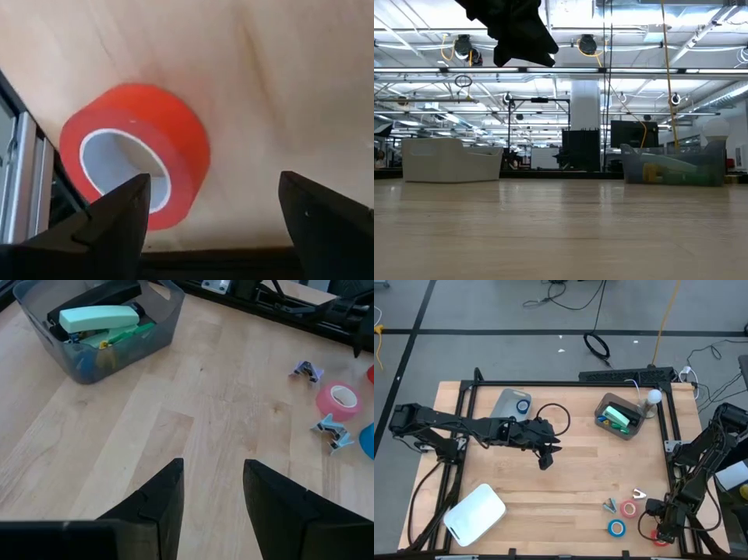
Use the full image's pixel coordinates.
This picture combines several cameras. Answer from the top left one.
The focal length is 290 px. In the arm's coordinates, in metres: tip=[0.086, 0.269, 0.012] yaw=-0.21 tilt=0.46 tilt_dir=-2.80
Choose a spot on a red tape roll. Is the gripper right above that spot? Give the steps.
Red tape roll: pixel (134, 154)
Where the gripper would land: (225, 159)
Gap right in the image ≈ -0.041 m
Gap up in the image ≈ -0.008 m
Image right, in the arm's axes = (cos(yaw), sin(yaw)) = (cos(-0.21), sin(-0.21)) = (0.978, -0.208)
Image up, in the arm's axes = (-sin(yaw), cos(yaw)) = (0.208, 0.978)
Move = gap right × image right + gap up × image up = -0.041 × (0.978, -0.208) + (-0.008) × (0.208, 0.978) = (-0.042, 0.001) m
Target = tip + move = (0.086, 0.269) + (-0.042, 0.001) = (0.044, 0.270) m
Length of the move = √((-0.042)² + 0.001²) = 0.042 m
Lined up (within 0.02 m)? 0.042 ≥ 0.02, so no
